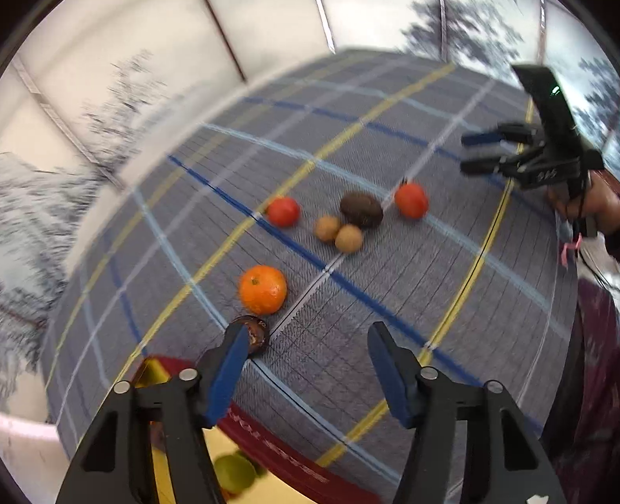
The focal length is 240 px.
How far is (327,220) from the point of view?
0.215 m

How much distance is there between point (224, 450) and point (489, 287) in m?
0.279

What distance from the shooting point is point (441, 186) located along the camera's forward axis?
0.229 m

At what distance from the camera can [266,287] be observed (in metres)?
0.186

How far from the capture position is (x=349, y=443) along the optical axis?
0.139 meters

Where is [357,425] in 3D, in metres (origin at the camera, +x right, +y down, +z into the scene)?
(0.036, 0.130, 0.146)

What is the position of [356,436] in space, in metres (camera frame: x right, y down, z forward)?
(0.036, 0.139, 0.141)

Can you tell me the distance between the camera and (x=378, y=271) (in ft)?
0.663

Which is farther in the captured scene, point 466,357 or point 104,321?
point 104,321

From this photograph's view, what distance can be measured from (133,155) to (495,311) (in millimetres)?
777

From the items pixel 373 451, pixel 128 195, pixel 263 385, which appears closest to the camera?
pixel 373 451

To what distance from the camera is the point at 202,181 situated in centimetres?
33.1

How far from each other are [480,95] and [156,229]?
2.053ft

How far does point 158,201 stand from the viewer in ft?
1.129

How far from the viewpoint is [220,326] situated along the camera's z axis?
21.2 centimetres

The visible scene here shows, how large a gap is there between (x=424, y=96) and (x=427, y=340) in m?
0.395

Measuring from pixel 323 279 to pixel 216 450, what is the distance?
19.3cm

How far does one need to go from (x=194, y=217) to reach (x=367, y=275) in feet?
0.762

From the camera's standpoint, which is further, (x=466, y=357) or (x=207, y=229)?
(x=207, y=229)

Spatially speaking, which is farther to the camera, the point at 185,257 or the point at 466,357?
the point at 185,257

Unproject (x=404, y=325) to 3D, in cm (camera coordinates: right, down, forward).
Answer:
(7.5, 5.8, 17.5)

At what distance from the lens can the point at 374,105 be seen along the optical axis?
33.2 centimetres

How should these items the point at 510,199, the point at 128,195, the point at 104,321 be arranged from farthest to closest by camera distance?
the point at 128,195 → the point at 104,321 → the point at 510,199
